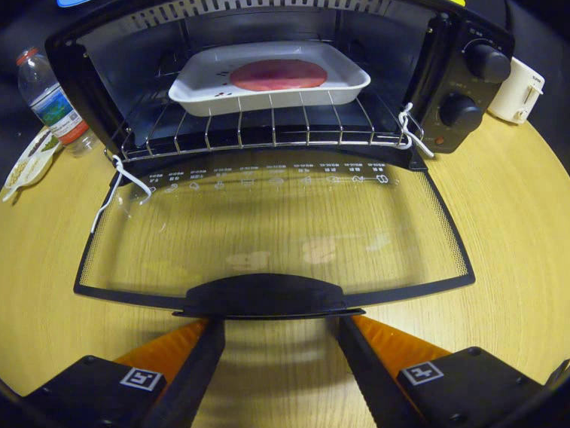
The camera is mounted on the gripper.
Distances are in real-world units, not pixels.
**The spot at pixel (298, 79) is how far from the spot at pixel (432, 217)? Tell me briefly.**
Estimated: 0.173 meters.

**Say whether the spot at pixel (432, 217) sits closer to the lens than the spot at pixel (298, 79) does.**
no

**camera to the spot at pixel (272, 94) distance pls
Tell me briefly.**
Somewhere near 0.140 meters.

